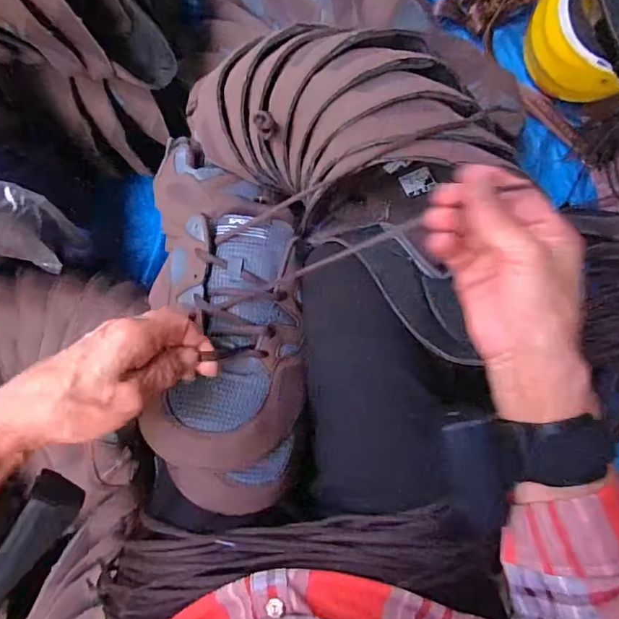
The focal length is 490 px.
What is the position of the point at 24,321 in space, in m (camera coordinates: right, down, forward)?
(-0.349, 0.015, 0.619)

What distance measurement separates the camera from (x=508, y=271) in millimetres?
276

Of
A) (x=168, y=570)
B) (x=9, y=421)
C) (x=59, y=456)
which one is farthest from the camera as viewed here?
(x=59, y=456)

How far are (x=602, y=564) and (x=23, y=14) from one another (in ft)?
2.217

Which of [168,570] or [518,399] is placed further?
[168,570]

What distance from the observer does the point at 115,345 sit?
0.280 m

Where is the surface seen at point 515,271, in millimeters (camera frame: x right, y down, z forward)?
(117, -21, 273)

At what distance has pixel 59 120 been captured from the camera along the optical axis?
0.646m

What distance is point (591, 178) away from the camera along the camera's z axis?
0.820 m

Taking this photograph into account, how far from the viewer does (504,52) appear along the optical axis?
0.835 meters

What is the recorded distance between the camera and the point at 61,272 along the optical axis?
26.12 inches

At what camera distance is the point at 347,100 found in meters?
0.409

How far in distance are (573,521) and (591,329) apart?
599mm

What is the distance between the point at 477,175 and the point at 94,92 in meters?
0.574

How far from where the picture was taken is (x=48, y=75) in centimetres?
61.5

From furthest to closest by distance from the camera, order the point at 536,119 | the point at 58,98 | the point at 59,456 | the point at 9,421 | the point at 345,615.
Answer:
the point at 536,119
the point at 58,98
the point at 59,456
the point at 345,615
the point at 9,421

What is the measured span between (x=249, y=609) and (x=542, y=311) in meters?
0.267

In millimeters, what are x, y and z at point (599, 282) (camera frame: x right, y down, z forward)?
(461, -42, 757)

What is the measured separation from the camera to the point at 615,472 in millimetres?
264

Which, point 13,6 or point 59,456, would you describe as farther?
point 59,456

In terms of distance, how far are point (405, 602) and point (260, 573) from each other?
10.0 cm

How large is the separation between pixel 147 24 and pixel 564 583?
65.0cm
